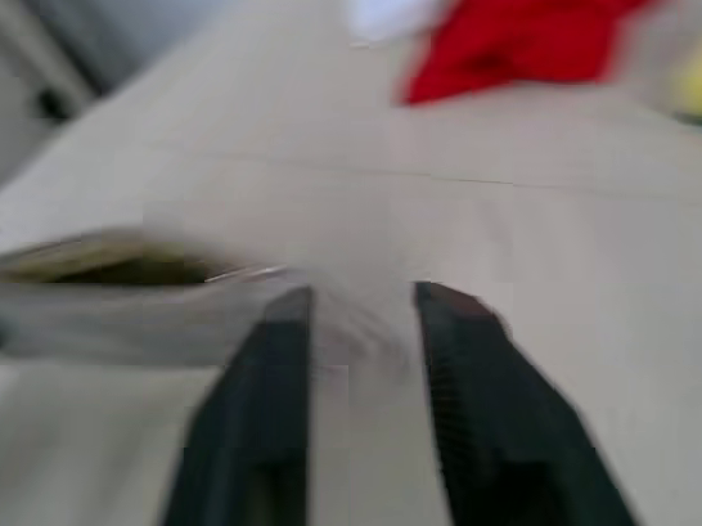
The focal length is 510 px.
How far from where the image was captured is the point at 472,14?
416 millimetres

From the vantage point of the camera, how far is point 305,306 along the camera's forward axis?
0.087 metres

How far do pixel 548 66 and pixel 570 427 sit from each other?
0.352 m

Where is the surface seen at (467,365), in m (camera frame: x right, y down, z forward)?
(0.016, 0.014, 0.070)

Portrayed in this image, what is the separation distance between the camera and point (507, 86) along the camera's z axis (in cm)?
38.5

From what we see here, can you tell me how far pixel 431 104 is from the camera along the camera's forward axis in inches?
16.07

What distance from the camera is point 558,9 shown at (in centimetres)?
36.6

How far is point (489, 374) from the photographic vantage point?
69 mm

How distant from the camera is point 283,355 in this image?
7.2 cm

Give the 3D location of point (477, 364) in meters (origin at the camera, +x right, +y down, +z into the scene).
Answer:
(0.017, 0.014, 0.070)

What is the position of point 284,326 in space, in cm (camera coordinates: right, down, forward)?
(-1.0, 1.0, 7.9)

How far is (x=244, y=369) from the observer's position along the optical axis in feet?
0.230

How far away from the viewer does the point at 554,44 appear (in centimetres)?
36.0
